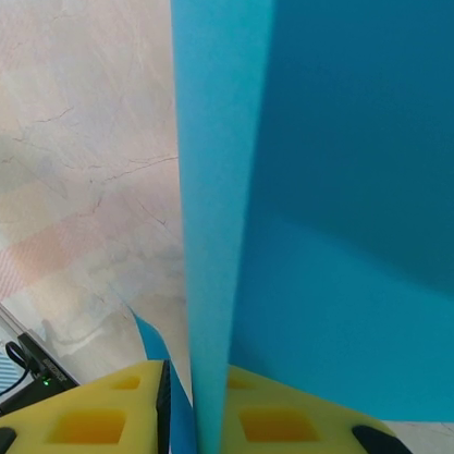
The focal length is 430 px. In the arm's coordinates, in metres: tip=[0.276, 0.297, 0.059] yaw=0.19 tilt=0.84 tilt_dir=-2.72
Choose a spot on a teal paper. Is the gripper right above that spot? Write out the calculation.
Teal paper: at (352, 90)
Going straight down, the gripper lands at: (255, 319)
Error right in the image ≈ 0.008 m
Error up in the image ≈ 0.059 m
Image right, in the arm's axes = (cos(yaw), sin(yaw)) = (cos(0.19), sin(0.19)) = (0.982, 0.189)
Image up, in the arm's axes = (-sin(yaw), cos(yaw)) = (-0.189, 0.982)
Move = error right × image right + error up × image up = 0.008 × (0.982, 0.189) + 0.059 × (-0.189, 0.982) = (-0.003, 0.059) m
Target = tip + move = (0.276, 0.297) + (-0.003, 0.059) = (0.273, 0.356) m
Length of the move = √((-0.003)² + 0.059²) = 0.059 m
Lined up (within 0.02 m)? 0.059 ≥ 0.02, so no
